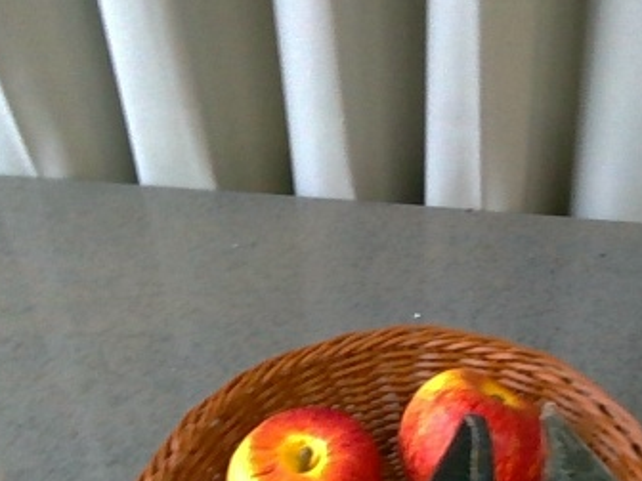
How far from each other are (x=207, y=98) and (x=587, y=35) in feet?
1.051

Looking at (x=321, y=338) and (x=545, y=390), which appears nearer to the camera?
(x=545, y=390)

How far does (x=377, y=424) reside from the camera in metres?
0.418

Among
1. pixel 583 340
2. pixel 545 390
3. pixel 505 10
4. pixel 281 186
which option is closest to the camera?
pixel 545 390

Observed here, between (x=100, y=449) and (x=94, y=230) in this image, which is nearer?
(x=100, y=449)

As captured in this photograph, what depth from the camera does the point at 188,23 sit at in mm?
638

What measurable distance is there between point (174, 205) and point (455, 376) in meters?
0.418

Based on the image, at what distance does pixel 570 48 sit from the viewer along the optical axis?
0.590m

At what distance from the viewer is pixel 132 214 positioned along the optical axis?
701 millimetres

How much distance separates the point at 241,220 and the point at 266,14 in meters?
0.175

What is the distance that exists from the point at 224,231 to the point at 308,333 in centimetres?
16.5

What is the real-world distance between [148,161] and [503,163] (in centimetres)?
32.6

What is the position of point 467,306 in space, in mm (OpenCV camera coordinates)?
(106, 48, 545)

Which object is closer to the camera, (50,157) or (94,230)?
(94,230)

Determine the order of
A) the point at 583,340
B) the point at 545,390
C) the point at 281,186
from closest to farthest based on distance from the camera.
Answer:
the point at 545,390 < the point at 583,340 < the point at 281,186

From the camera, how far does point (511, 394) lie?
0.356 m

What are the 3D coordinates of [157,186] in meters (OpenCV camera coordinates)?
(-0.150, -0.050, 0.747)

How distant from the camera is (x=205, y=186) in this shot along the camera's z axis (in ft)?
2.372

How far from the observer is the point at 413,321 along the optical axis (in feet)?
1.758

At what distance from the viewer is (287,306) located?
56.2cm

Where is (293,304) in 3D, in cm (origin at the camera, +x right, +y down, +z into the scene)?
(-1.9, 4.7, 56.4)

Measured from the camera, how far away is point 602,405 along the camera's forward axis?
1.141 ft

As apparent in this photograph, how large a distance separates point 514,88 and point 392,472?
13.04 inches
